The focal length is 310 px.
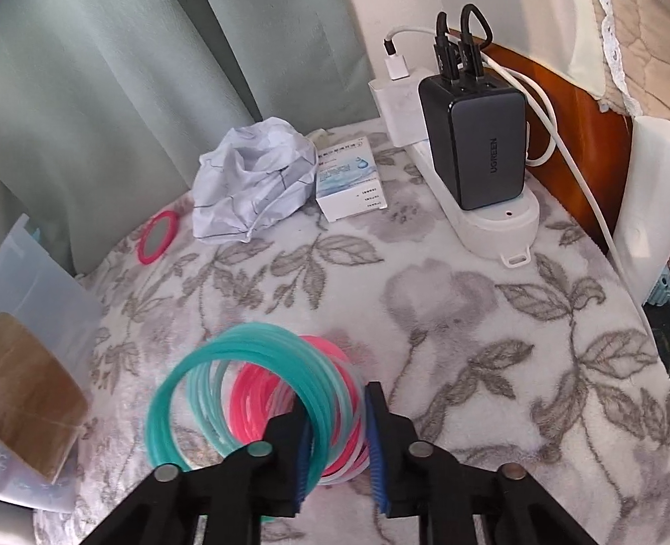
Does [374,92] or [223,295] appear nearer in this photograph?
[374,92]

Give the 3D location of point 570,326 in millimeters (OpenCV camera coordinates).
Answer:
(117, 23, 118)

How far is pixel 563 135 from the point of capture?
0.421ft

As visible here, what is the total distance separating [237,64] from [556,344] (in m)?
0.321

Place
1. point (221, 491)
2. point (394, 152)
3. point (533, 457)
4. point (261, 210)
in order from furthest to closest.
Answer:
point (394, 152) > point (261, 210) > point (533, 457) > point (221, 491)

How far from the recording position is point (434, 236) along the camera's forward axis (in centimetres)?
18.1

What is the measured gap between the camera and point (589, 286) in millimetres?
124

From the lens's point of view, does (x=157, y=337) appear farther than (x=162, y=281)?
No

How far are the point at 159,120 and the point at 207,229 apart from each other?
15.5 cm

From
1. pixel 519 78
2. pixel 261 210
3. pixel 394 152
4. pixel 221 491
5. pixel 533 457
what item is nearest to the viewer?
pixel 221 491

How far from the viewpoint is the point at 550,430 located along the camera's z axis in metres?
0.095

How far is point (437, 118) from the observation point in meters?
0.122

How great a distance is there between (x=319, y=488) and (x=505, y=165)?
176 mm

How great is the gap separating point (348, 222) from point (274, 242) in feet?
0.193

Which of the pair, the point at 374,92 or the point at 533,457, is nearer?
the point at 533,457

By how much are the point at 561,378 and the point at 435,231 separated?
113mm

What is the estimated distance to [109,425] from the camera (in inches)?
7.34

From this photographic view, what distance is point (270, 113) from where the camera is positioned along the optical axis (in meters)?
0.281

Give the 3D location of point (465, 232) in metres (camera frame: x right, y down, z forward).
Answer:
(0.072, -0.024, 0.160)

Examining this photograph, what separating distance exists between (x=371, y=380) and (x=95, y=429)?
25.7cm

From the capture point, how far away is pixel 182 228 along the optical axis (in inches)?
12.37

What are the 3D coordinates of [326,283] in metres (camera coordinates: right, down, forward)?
(-0.005, 0.007, 0.188)

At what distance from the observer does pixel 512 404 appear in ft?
0.360
